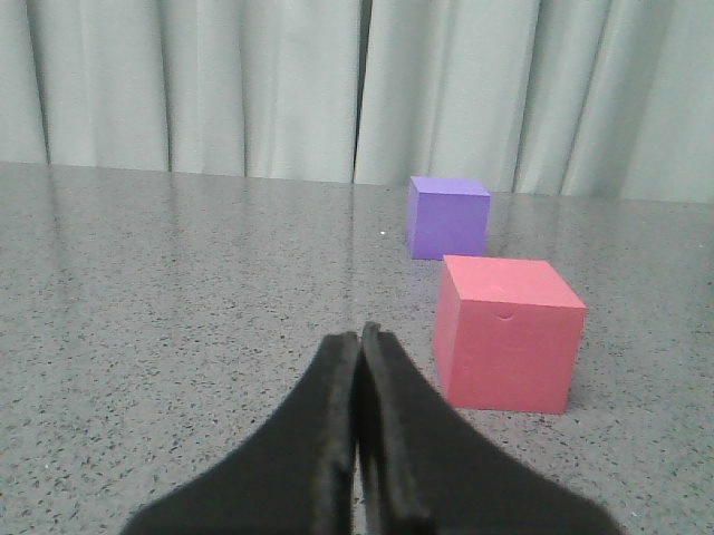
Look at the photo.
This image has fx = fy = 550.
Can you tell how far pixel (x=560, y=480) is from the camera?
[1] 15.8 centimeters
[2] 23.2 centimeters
2
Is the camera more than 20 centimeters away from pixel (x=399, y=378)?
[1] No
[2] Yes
1
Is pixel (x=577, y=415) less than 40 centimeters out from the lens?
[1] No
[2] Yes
2
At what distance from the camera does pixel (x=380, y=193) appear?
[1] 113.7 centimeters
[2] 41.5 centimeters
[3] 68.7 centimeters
3
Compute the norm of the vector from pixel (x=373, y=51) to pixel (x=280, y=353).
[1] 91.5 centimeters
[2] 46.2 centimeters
2
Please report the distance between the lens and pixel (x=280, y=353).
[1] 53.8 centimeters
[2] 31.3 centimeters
2
